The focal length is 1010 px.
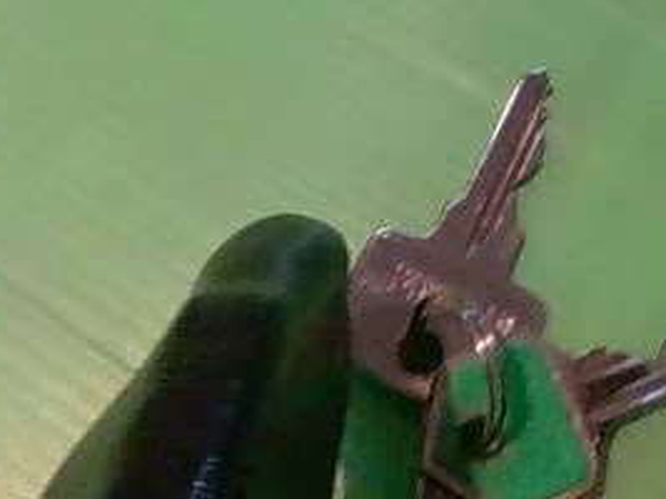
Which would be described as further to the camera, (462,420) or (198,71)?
(198,71)

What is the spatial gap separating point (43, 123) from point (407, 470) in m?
0.064

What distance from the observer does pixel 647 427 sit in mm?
115

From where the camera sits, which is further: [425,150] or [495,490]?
[425,150]

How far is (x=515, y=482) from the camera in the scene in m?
0.108

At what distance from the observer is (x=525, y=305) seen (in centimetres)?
12.0

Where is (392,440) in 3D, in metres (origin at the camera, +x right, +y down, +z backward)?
(0.007, 0.022, -0.118)

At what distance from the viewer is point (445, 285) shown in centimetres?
12.1

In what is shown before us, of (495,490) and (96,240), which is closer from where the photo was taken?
(495,490)

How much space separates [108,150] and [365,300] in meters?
0.039

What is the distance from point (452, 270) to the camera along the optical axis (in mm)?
122

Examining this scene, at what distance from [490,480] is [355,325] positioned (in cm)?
2.4

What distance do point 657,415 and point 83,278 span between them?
7.0cm

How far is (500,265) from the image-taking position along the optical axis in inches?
4.83

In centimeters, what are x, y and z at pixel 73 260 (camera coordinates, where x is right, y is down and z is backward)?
(-3.1, 0.1, -12.8)

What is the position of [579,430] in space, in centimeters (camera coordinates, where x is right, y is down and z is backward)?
(2.7, 2.0, -10.9)

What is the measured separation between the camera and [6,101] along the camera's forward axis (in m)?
0.137

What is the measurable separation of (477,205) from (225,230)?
0.031 metres

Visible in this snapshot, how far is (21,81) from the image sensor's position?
13.8 centimetres

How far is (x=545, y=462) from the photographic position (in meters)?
0.108

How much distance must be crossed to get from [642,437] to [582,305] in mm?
17
